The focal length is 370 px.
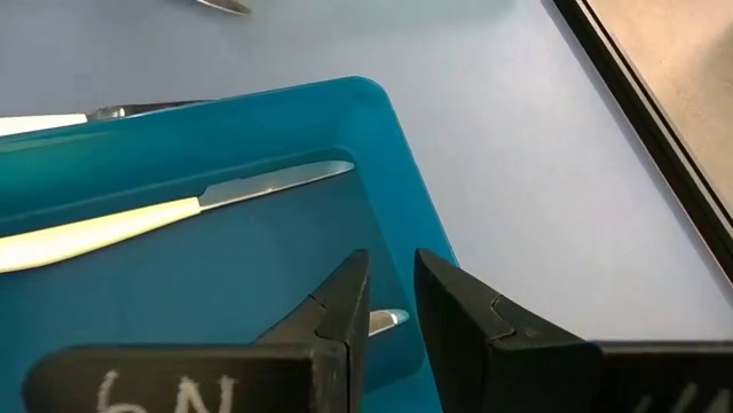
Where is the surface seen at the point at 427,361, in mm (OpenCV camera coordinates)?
(41, 102, 238)

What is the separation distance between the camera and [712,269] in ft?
1.019

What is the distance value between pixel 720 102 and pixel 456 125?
2153 mm

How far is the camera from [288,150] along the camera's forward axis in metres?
0.265

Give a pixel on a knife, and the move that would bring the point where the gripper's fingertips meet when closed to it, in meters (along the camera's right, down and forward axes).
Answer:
[172,215], offset (-0.132, -0.010, 0.126)

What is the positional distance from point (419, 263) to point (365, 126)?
168 mm

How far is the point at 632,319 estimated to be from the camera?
28.1 centimetres

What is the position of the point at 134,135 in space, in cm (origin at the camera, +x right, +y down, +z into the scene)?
(-12.5, -3.6, 20.2)

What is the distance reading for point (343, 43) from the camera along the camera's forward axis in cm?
32.0

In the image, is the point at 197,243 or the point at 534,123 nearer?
the point at 197,243

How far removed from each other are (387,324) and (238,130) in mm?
154

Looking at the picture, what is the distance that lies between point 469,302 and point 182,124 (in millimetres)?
192

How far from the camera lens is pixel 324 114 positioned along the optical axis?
0.242m

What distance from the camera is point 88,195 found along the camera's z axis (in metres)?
0.230

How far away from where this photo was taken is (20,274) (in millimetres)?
212

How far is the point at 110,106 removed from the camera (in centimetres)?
25.9

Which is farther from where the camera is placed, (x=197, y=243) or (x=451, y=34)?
(x=451, y=34)

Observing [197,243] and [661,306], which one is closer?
[197,243]
